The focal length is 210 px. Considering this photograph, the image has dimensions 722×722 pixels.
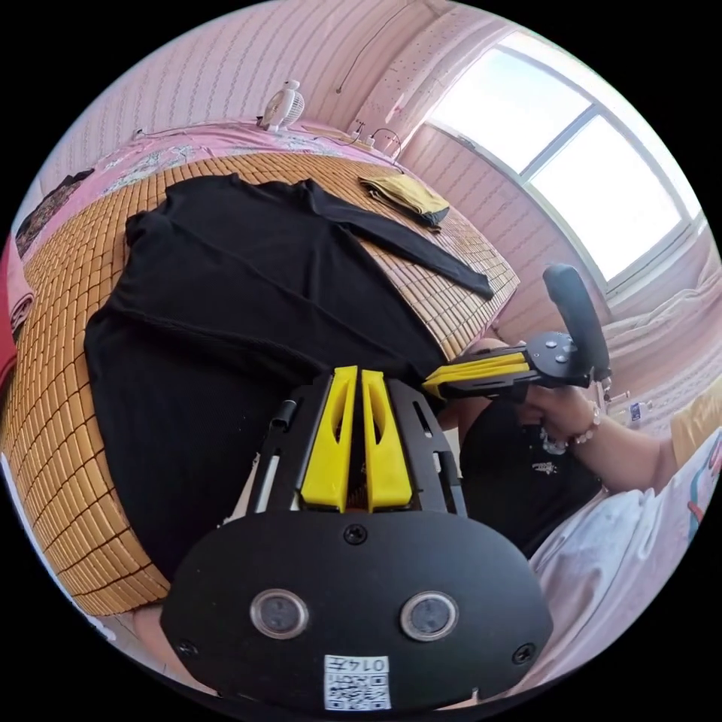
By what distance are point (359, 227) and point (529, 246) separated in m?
1.27

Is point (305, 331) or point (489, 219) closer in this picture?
point (305, 331)

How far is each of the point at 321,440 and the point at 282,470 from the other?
0.02 m

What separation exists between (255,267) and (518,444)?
0.41 meters

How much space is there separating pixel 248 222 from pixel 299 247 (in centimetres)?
10.0

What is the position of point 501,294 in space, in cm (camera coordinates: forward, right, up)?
(53.5, 40.9, 22.0)

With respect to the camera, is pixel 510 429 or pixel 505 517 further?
pixel 510 429

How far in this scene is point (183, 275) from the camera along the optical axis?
0.18 metres

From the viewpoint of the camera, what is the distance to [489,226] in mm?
1026

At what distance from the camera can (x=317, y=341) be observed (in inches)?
8.71

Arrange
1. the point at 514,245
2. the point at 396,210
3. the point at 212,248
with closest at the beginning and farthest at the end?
the point at 212,248 < the point at 396,210 < the point at 514,245

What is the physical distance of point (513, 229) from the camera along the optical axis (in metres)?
0.94

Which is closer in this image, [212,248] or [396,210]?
[212,248]

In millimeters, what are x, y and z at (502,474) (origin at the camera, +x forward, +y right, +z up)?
(221, 180, -139)

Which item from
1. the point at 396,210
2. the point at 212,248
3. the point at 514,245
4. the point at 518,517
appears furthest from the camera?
the point at 514,245

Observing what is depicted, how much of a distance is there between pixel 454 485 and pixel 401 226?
1.626 ft

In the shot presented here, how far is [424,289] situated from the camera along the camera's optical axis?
356 millimetres

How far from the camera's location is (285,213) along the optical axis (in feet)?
0.95

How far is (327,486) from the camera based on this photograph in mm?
62

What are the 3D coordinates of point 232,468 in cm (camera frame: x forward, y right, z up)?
(14.7, -11.1, -8.5)

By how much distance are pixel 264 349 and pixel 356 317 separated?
121mm

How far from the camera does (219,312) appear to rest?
18.7 centimetres

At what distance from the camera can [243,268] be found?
0.712 feet
